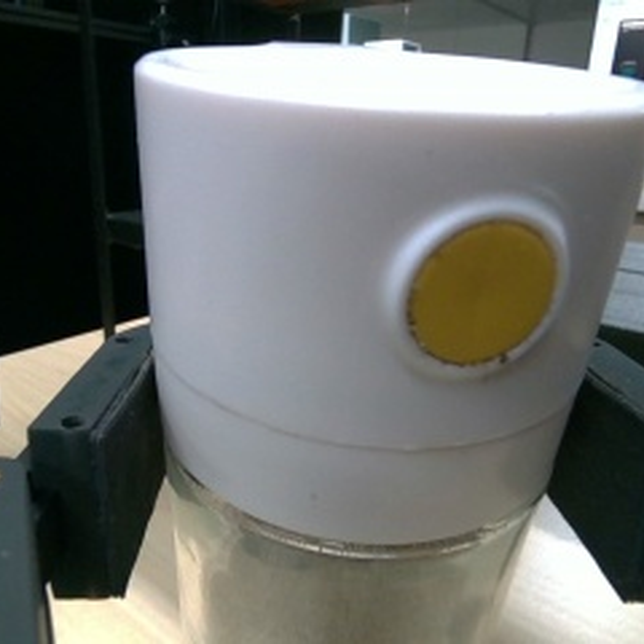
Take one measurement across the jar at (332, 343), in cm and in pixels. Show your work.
Real size ~ 5.3 cm
Endpoints: (154, 343), (588, 343)
Size in pixels = 588 - 154 = 434 px
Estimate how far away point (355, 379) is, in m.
0.060
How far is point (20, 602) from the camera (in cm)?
5.1
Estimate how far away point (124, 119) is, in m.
1.374
